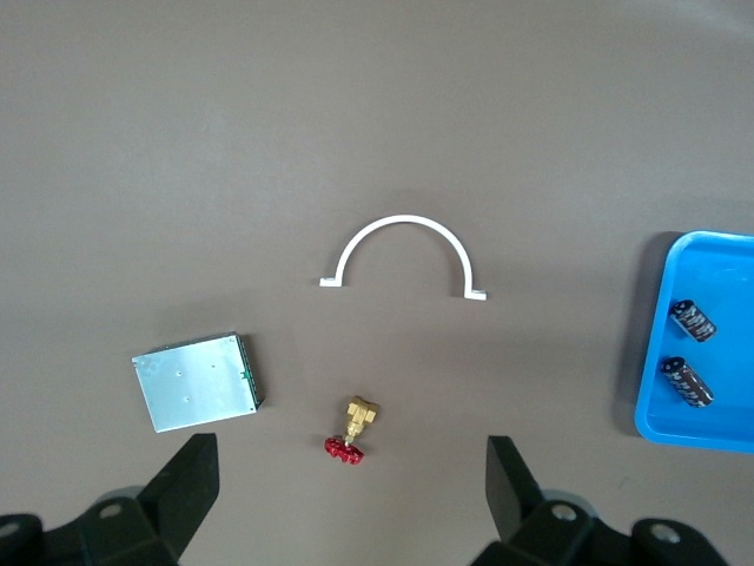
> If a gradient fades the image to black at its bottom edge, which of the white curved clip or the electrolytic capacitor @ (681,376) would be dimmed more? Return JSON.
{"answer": "the electrolytic capacitor"}
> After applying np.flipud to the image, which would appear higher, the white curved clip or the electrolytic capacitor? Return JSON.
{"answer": "the electrolytic capacitor"}
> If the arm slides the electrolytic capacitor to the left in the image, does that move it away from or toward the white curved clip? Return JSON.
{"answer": "toward"}
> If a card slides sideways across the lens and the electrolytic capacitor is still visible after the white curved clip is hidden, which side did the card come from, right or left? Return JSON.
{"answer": "left"}
